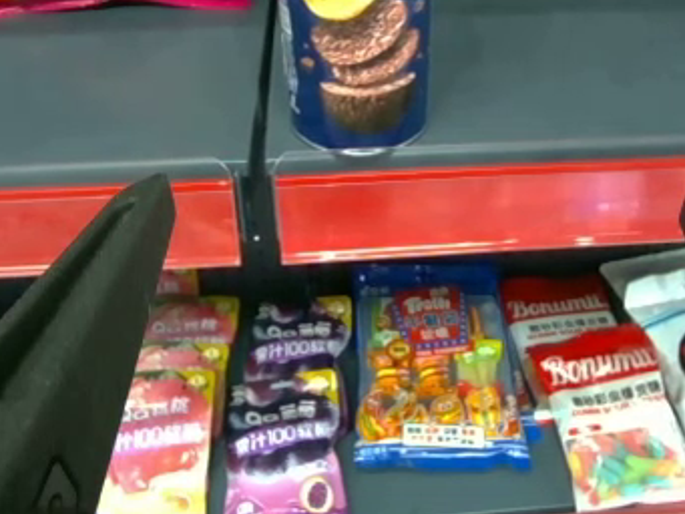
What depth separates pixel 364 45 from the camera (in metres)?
0.246

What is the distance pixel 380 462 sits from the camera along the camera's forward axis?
1.980 ft

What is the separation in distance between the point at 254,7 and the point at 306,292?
15.00 inches

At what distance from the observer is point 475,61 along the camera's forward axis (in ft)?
1.143

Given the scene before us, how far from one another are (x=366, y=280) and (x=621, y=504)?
0.332 metres

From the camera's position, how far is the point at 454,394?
631mm

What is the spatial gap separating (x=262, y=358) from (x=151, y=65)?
391 millimetres

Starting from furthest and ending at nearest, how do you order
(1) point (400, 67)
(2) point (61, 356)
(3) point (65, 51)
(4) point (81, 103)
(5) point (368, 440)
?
(5) point (368, 440) > (3) point (65, 51) > (4) point (81, 103) > (1) point (400, 67) > (2) point (61, 356)

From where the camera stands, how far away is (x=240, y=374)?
68.0 centimetres

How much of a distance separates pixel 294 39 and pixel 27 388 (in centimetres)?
20.4

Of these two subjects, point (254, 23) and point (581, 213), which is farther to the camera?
point (254, 23)

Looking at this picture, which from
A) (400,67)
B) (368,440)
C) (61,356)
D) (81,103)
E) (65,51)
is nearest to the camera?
(61,356)

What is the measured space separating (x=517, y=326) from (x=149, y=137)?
1.592 feet

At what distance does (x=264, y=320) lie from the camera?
2.346 ft

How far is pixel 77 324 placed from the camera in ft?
0.299

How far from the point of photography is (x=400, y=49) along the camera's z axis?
25.3cm

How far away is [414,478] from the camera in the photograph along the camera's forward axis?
0.605m

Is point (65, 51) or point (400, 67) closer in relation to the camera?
point (400, 67)

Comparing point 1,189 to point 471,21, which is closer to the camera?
point 1,189

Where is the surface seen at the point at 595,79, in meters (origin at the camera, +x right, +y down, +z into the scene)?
(0.133, -0.093, 0.331)

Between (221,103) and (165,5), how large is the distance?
0.127 metres

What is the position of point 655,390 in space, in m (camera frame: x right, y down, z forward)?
(0.305, 0.130, 0.622)

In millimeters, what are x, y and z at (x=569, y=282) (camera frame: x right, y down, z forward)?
(254, 28, 716)
